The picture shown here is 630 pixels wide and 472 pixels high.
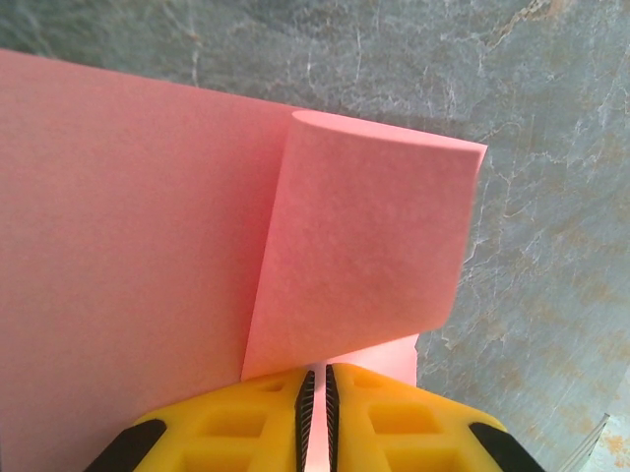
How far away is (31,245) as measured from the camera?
0.160 feet

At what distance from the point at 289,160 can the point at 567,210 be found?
14.9cm

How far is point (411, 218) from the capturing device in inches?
3.58

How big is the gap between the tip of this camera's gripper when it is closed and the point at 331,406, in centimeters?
1.1

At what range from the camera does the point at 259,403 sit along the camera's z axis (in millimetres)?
70

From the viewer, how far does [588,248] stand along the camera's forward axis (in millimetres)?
202

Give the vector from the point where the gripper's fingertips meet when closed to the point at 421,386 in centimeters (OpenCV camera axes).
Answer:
(3.8, 1.8, 4.2)

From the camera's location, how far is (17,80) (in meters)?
0.042

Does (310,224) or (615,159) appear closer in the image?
(310,224)

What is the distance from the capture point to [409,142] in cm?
8.3

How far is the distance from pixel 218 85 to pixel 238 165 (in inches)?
0.49

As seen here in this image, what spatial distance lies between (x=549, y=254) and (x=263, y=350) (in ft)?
0.481

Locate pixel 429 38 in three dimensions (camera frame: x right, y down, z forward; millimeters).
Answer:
(24, -41, 79)

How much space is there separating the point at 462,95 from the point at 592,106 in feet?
0.280

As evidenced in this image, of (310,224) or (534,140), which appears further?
(534,140)

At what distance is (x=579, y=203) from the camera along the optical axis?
0.169 meters

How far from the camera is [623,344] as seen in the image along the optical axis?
0.415 m

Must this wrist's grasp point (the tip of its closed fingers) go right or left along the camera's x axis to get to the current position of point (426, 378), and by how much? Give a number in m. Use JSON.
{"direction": "right", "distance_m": 0.040}

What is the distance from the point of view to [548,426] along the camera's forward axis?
0.316m

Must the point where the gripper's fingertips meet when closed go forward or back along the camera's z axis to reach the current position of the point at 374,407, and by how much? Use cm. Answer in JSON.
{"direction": "back", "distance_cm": 2.4}

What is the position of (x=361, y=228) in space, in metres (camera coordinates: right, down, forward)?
(0.011, -0.002, 0.081)

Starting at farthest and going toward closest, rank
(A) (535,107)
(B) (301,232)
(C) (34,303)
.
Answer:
(A) (535,107)
(B) (301,232)
(C) (34,303)

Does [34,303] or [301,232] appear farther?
[301,232]

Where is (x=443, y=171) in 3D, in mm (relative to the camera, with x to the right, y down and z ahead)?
(32, -16, 94)

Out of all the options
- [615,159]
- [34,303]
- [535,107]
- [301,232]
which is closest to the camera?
[34,303]

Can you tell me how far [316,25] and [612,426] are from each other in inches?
31.70

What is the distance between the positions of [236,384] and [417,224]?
0.055 meters
